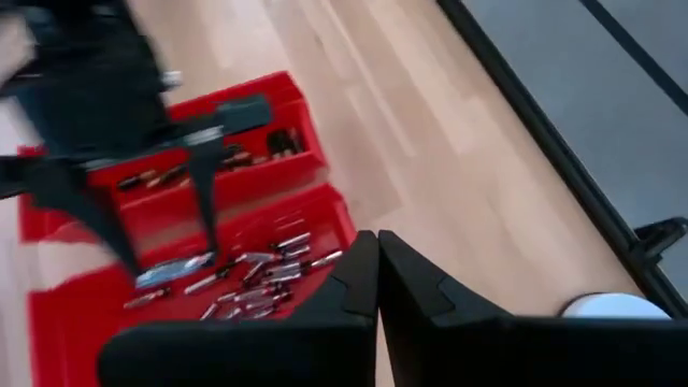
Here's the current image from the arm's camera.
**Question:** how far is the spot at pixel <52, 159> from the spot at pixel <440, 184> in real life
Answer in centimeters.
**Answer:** Roughly 37.2 centimeters

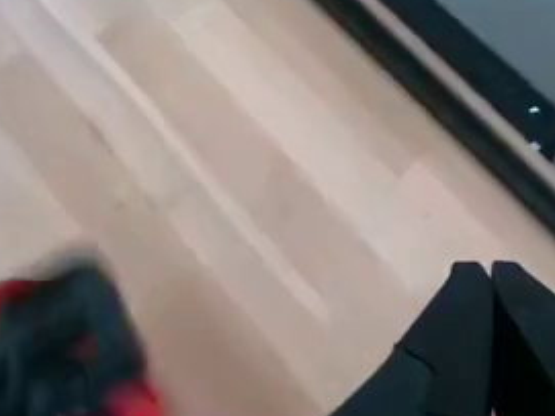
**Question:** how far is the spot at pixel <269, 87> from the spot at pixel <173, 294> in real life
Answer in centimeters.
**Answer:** Roughly 16.6 centimeters

